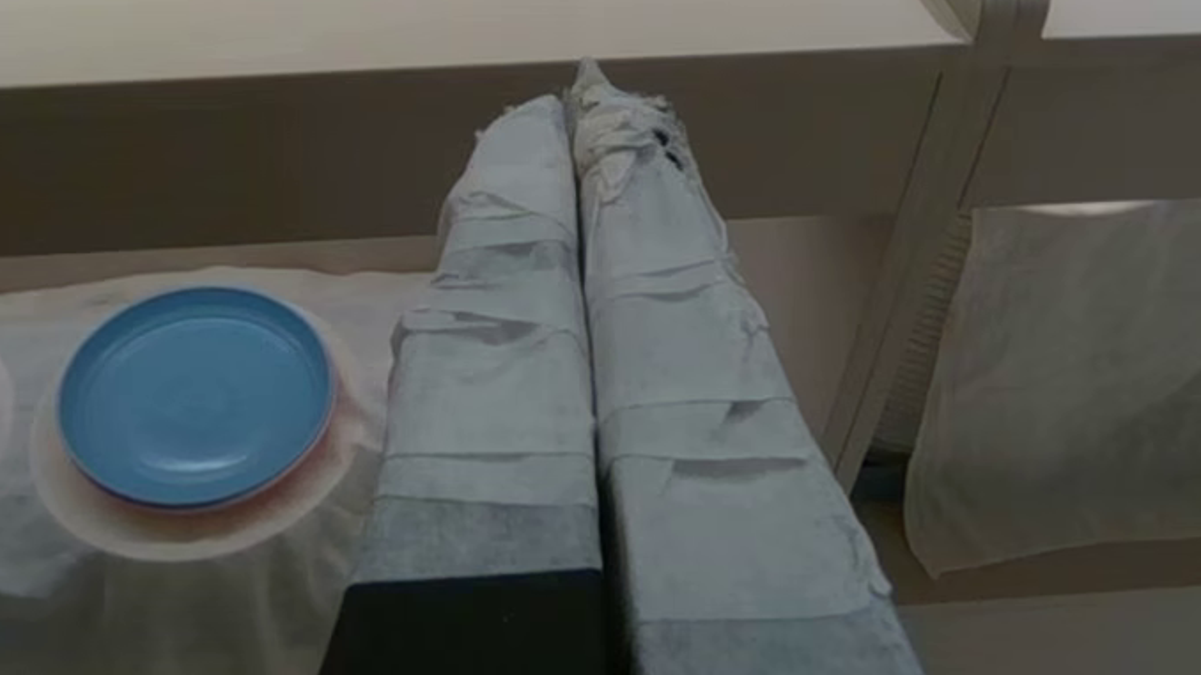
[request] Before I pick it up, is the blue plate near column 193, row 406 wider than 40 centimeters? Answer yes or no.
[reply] No.
